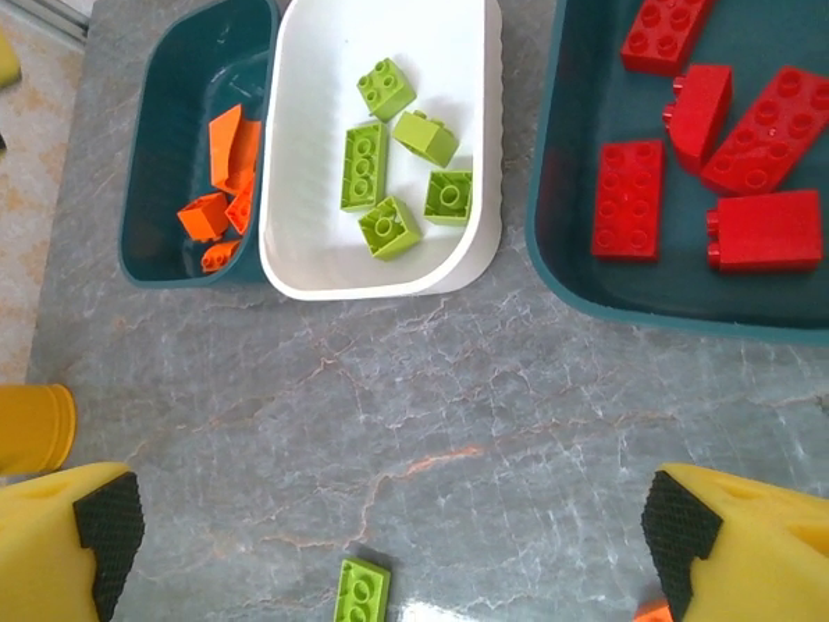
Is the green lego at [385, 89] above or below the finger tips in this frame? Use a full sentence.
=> In the frame, the green lego at [385, 89] is above the finger tips.
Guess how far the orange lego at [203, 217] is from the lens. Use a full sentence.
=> The depth of the orange lego at [203, 217] is 46.5 cm.
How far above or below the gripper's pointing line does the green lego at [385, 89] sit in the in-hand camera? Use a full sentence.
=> Aligning the fingers with the green lego at [385, 89], as seen in the wrist camera, takes a vertical move of 2.7 cm up.
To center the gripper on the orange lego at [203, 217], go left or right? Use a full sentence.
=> With the gripper as reference, the orange lego at [203, 217] sits to the left.
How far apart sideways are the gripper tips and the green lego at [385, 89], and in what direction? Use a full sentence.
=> I need to move sideways to line up with the green lego at [385, 89], and the move is 0.3 cm to the left.
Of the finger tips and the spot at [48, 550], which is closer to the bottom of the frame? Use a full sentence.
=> The spot at [48, 550] is nearer the bottom of the frame than the finger tips.
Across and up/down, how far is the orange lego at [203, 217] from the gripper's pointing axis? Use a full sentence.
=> The sideways and vertical offset from the gripper's axis to the orange lego at [203, 217] is 16.0 cm to the left and 8.0 cm down.
